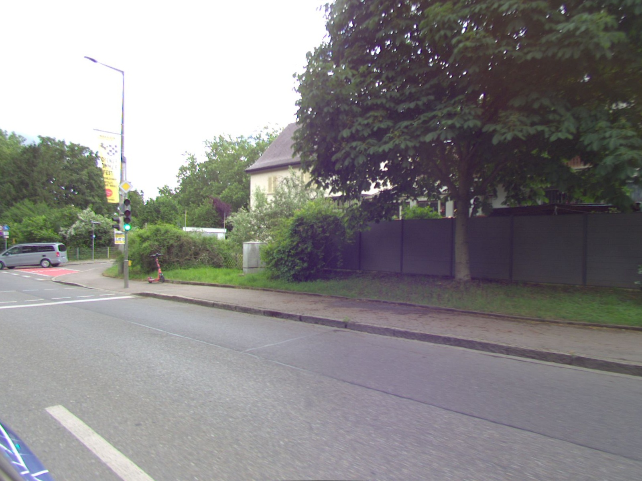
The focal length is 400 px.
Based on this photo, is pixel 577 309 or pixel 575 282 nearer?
pixel 577 309

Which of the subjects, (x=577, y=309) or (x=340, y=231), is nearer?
(x=577, y=309)

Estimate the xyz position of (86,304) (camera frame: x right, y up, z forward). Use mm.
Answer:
(-6788, -1805, 11686)

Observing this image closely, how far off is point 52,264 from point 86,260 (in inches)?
213

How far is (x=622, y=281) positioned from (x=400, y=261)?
6283 millimetres

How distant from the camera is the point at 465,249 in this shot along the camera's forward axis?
10873 mm

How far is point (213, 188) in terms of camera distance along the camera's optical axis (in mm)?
74446

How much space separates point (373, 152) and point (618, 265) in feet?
22.8

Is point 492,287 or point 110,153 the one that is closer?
point 492,287

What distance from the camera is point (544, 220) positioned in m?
11.0

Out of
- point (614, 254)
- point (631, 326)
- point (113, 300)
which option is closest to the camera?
point (631, 326)

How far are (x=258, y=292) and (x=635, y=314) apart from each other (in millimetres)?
9466

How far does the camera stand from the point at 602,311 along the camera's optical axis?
7.78m

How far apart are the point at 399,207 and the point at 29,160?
165 feet

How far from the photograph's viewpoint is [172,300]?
39.8ft

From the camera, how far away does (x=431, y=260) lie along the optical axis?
522 inches

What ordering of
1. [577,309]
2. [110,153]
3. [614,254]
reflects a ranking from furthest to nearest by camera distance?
[110,153], [614,254], [577,309]

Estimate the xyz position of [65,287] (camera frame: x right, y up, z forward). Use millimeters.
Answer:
(-11469, -2049, 18089)

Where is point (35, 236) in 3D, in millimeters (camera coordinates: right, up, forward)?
(-25449, 343, 36014)

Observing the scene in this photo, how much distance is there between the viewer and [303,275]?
14696 mm

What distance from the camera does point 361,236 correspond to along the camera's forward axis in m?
15.2

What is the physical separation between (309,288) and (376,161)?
4.86 meters

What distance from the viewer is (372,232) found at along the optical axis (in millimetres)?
14858
